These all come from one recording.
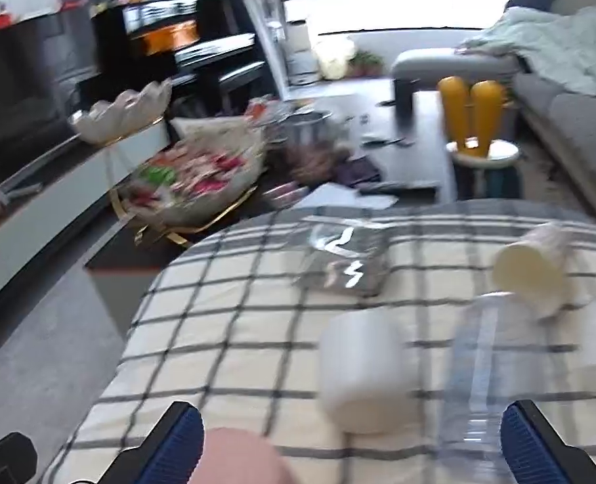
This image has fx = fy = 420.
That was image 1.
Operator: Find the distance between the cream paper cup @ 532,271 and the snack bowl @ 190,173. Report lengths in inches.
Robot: About 25 in.
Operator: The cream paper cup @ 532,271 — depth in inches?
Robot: The cream paper cup @ 532,271 sits about 12 in away.
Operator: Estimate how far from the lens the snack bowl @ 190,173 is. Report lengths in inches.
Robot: 31 in, roughly.
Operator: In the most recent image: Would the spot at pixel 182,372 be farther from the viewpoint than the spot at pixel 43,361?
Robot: No.
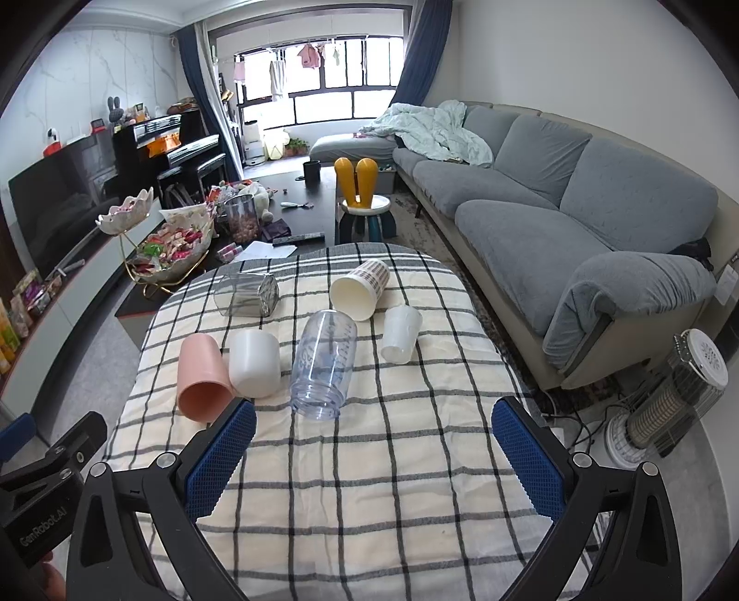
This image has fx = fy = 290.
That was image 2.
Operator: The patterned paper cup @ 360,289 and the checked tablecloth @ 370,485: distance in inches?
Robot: About 10 in, straight-line.
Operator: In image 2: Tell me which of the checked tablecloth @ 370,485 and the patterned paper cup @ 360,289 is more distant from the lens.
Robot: The patterned paper cup is deeper.
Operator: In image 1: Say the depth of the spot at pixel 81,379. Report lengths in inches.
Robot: Depth: 42 in.
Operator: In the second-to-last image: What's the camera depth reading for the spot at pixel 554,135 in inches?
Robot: The depth is 58 in.
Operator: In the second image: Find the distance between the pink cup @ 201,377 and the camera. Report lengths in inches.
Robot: Around 11 in.
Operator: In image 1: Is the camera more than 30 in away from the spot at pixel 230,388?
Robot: No.
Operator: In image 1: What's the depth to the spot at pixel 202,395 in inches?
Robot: It's roughly 13 in from the lens.
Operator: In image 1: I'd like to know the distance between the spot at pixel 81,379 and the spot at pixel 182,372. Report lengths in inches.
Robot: Best guess: 37 in.
